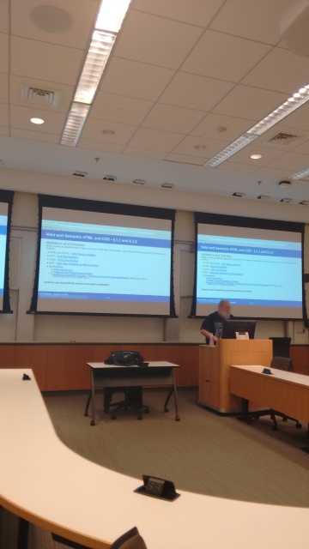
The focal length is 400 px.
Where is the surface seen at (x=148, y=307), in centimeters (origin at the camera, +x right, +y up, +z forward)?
(-11, -58, 692)

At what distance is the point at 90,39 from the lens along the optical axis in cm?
319

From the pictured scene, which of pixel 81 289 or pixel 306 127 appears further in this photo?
pixel 81 289

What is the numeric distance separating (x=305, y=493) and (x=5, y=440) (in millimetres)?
2257

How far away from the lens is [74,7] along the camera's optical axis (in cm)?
284

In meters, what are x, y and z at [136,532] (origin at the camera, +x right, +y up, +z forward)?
(-0.04, -0.52, 0.80)

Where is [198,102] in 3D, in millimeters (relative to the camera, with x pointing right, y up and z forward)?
(455, 1773, 4086)

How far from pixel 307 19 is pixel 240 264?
5.24 metres

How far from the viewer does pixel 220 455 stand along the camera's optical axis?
3705 mm

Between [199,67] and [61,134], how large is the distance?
210 centimetres

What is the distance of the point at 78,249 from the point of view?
21.6ft

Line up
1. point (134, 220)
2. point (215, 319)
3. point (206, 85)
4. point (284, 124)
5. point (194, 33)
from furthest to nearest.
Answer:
1. point (134, 220)
2. point (215, 319)
3. point (284, 124)
4. point (206, 85)
5. point (194, 33)

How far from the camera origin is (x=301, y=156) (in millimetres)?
5395

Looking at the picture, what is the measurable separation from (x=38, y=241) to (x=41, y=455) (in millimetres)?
5155

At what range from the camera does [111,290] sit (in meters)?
6.73

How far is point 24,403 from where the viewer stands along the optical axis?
2514 millimetres

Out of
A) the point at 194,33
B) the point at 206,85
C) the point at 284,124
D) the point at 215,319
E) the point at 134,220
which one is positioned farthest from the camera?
the point at 134,220

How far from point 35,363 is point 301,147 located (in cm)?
482

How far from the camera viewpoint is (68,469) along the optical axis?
146cm

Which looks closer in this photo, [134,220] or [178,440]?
[178,440]

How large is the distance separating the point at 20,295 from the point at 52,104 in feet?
10.8

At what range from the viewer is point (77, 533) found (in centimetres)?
103

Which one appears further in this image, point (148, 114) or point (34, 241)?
point (34, 241)
